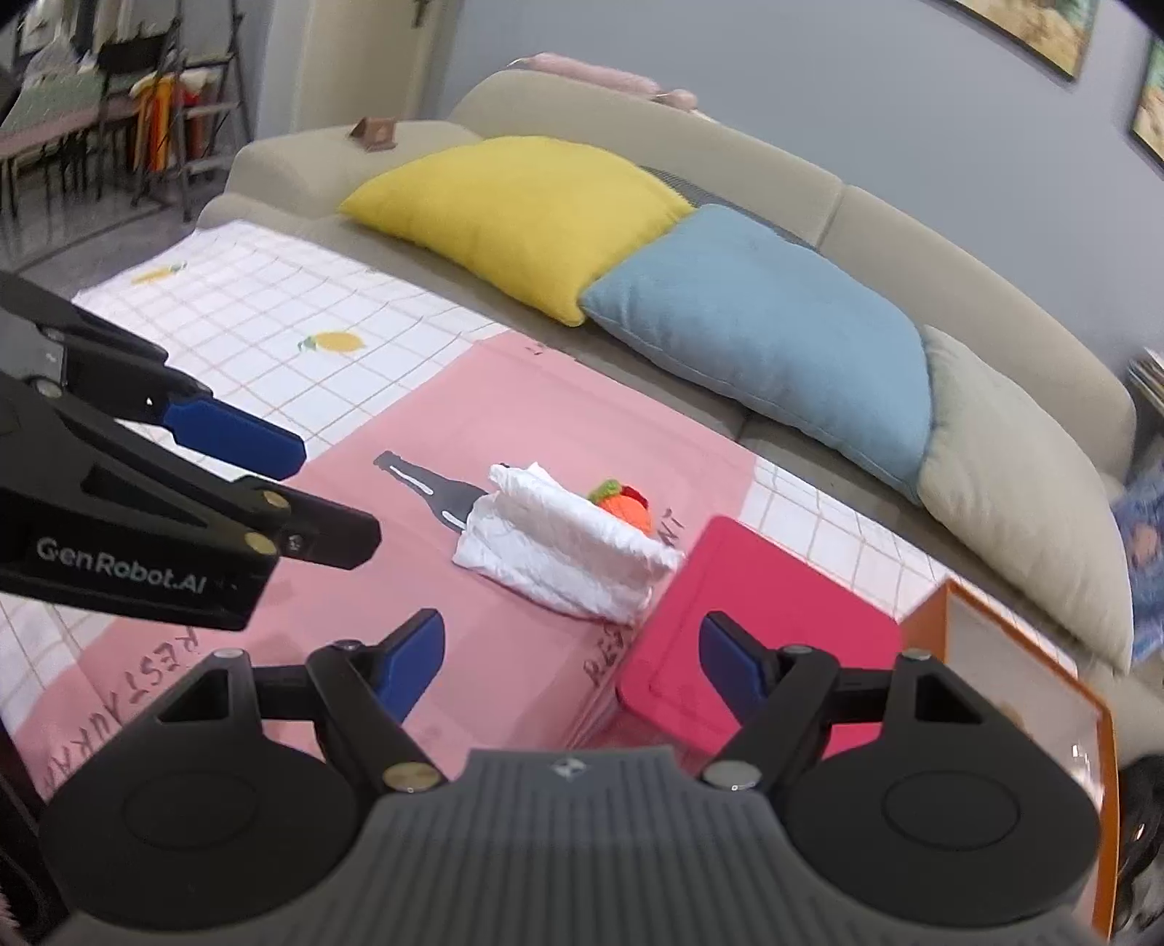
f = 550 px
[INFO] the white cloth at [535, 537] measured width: 68 mm
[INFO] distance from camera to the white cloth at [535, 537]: 339 mm
